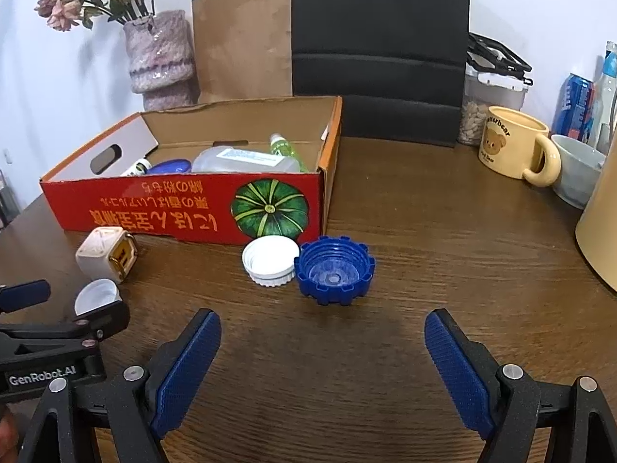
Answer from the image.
Looking at the picture, what's the actual width of the blue toothed disc near (334, 268)? -> 0.050 m.
The small white cap near (267, 258) — depth? -> 0.206 m.
How far apart are the small white cap near (267, 258) and the blue toothed disc near (334, 268) in real space, point to point? -> 0.048 m.
